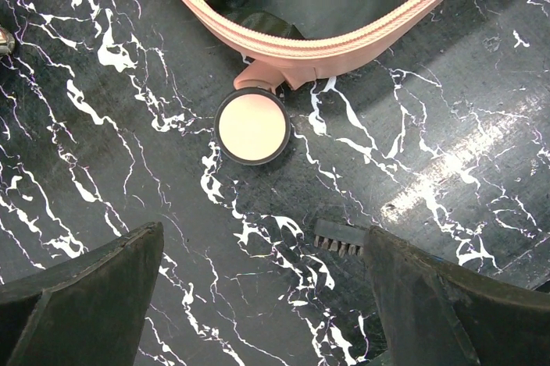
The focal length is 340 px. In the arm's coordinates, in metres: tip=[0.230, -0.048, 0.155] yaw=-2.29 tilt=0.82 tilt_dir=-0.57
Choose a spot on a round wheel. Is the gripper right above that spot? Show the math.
Round wheel: at (253, 126)
Going straight down, the gripper lands at: (289, 200)
Error right in the image ~ -0.020 m
Error up in the image ~ 0.057 m
Image right, in the arm's axes = (cos(yaw), sin(yaw)) = (cos(-2.29), sin(-2.29)) = (-0.659, -0.752)
Image up, in the arm's axes = (-sin(yaw), cos(yaw)) = (0.752, -0.659)
Move = error right * image right + error up * image up = -0.020 * (-0.659, -0.752) + 0.057 * (0.752, -0.659) = (0.056, -0.023) m
Target = tip + move = (0.230, -0.048) + (0.056, -0.023) = (0.286, -0.071) m
Length of the move = sqrt(0.056**2 + (-0.023)**2) = 0.061 m
Lined up (within 0.02 m)? 0.061 >= 0.02, so no
